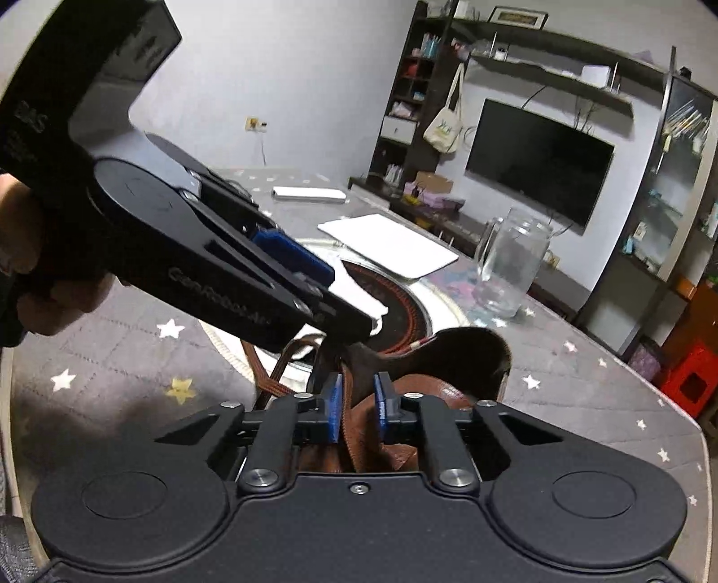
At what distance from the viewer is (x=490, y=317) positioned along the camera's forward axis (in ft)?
1.41

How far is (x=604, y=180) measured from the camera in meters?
1.61

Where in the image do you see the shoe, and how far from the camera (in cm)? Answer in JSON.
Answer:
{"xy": [449, 359], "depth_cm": 24.1}

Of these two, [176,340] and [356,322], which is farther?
[176,340]

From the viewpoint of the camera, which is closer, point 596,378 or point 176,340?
point 176,340

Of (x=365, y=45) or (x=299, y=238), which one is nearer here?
(x=299, y=238)

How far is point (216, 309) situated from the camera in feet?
0.30

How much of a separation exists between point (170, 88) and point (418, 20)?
1.92 meters

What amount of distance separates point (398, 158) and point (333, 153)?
0.56 meters

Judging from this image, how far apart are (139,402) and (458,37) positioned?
2795 millimetres

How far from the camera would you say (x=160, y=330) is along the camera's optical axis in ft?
0.84

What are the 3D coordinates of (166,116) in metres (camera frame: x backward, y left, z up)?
(-1.450, 1.096, 1.025)

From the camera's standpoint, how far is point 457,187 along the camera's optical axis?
2.48 metres

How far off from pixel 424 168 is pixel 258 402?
2.62 meters

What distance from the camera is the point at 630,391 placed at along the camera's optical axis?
353mm

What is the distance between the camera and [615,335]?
1718mm

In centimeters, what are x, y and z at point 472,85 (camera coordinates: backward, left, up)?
(-210.4, -86.7, 163.9)

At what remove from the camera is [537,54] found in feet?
5.36
